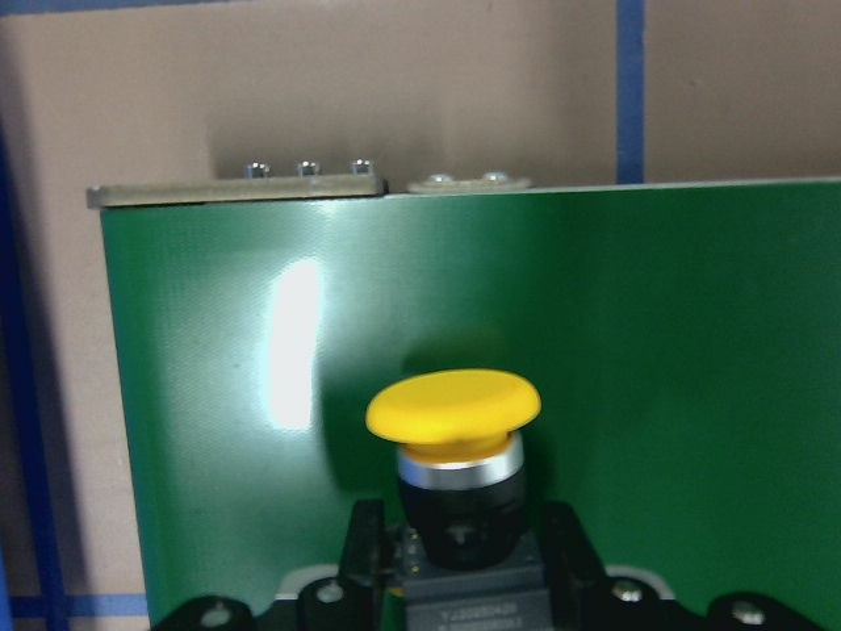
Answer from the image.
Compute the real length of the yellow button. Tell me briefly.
The span of the yellow button along its longest direction is 4.1 cm.
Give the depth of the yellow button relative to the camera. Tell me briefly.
Measured from the camera, the yellow button is 14.3 cm away.
